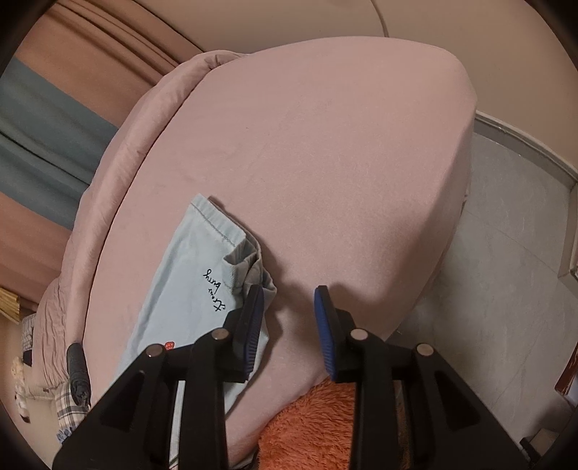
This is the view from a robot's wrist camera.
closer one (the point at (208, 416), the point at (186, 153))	the point at (208, 416)
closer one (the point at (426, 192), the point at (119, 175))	the point at (426, 192)
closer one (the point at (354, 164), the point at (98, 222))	the point at (354, 164)
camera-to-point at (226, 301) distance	0.16 metres
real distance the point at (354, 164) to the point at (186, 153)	0.30 metres
